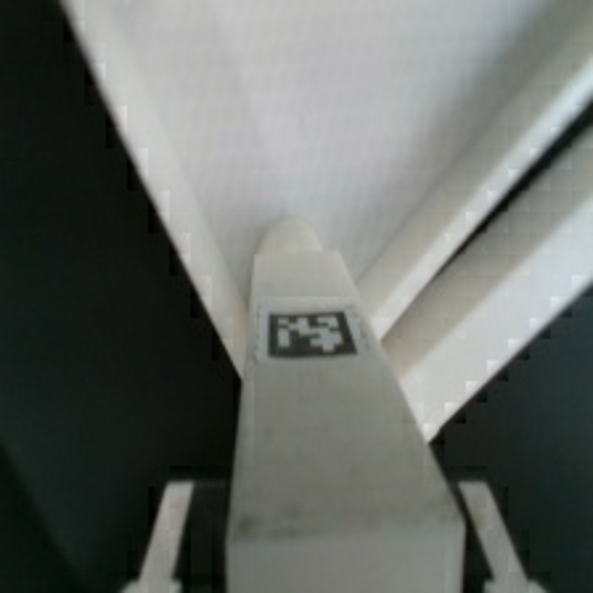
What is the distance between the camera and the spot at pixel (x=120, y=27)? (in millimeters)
162
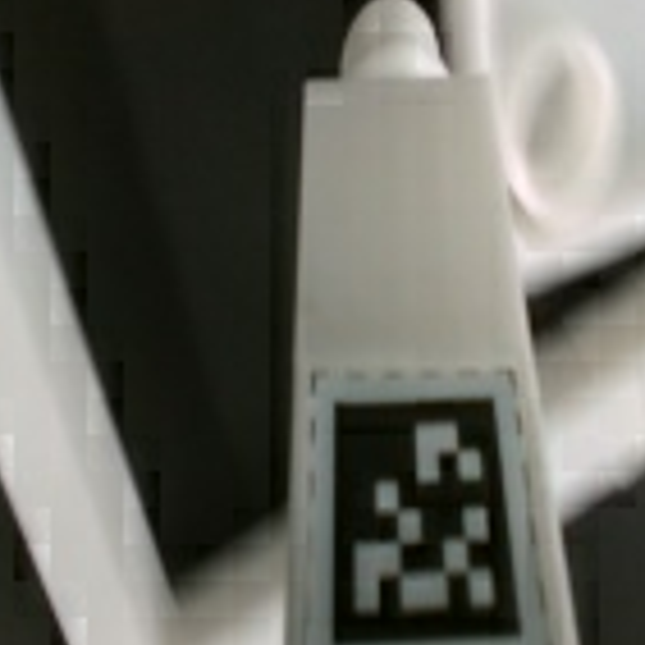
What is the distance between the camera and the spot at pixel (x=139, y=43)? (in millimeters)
219
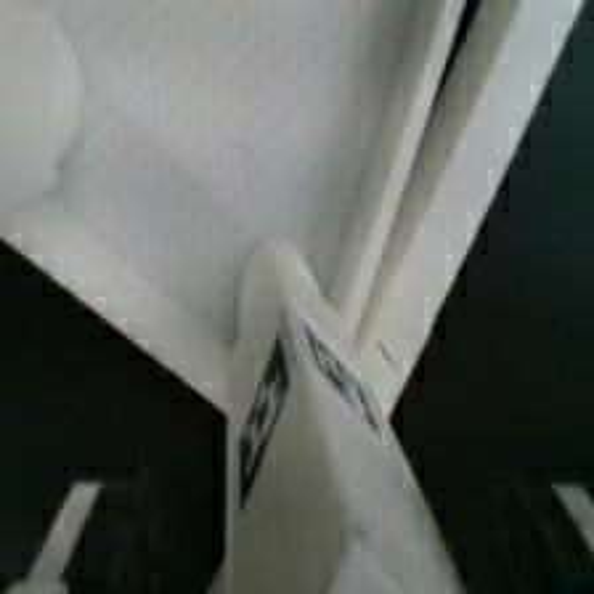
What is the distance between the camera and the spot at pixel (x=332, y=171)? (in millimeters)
181
